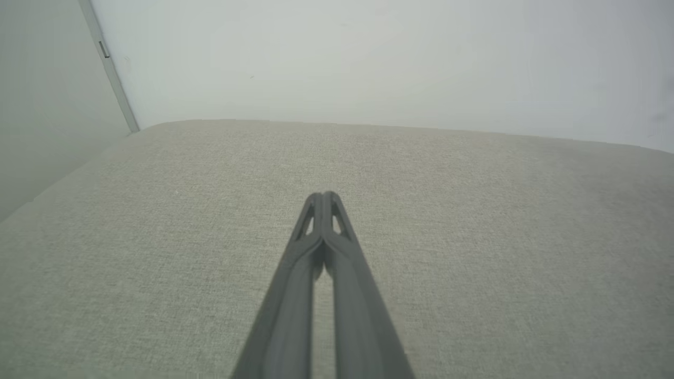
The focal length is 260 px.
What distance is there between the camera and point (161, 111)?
70.6 centimetres

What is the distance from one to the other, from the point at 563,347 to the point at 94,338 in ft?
1.09

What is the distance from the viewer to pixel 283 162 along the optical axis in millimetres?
350

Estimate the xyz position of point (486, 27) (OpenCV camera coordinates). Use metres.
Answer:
(0.324, -0.334, 0.544)

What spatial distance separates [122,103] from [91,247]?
2.067ft

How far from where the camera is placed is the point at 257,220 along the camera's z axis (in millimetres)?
257

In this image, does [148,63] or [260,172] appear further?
[148,63]

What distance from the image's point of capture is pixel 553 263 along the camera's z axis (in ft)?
0.74

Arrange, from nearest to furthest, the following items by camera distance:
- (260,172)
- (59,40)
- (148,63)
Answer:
(260,172), (59,40), (148,63)

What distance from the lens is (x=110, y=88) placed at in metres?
0.64

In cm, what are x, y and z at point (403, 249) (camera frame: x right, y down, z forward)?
(6.1, 6.2, 23.6)

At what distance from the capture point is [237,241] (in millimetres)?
236

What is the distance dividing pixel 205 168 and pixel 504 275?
1.145ft

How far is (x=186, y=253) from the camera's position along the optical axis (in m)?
0.22

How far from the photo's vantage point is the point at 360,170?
1.110 ft

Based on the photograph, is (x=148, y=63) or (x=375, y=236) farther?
(x=148, y=63)

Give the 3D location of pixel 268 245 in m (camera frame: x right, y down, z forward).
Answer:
(-0.062, 0.057, 0.234)

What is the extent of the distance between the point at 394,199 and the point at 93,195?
1.148ft

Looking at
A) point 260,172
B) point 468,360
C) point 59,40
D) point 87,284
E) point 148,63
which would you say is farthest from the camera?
point 148,63

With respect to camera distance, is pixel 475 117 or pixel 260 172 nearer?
pixel 260 172

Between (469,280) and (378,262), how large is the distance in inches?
2.97

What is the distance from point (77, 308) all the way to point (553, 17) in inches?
33.95

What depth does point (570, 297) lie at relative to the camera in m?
0.20
